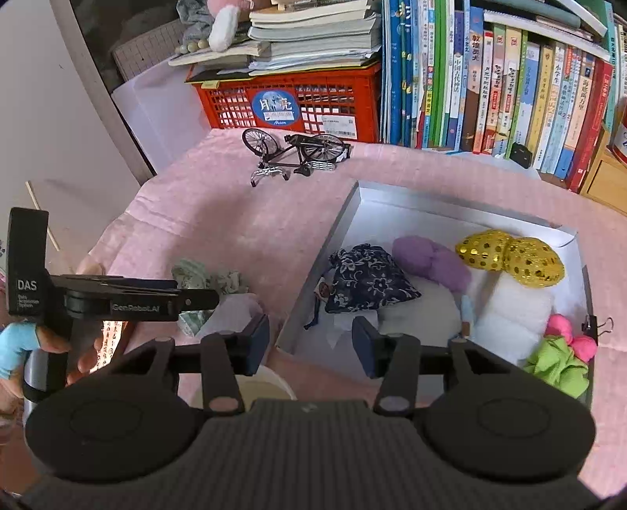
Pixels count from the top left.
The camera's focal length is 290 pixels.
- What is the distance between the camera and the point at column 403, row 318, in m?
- 0.226m, roughly.
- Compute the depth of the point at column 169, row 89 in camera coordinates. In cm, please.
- I'd say 46.7cm.
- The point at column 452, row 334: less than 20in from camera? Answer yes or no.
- Yes.
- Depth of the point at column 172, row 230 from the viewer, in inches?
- About 15.8in from the camera.
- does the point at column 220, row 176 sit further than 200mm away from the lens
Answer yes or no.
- Yes.
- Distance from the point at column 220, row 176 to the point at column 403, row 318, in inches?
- 15.0in or so.
